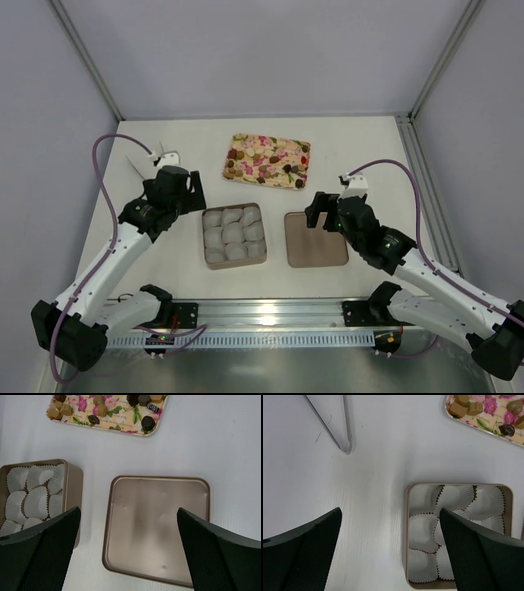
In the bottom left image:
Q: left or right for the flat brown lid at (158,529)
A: right
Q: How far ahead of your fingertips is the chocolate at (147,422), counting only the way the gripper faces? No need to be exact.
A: 23 cm
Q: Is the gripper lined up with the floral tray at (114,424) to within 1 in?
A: no
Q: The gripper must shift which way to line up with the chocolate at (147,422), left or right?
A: right
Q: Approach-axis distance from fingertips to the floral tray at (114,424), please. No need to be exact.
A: 26 cm
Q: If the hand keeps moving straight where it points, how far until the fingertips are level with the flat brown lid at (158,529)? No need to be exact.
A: 5 cm
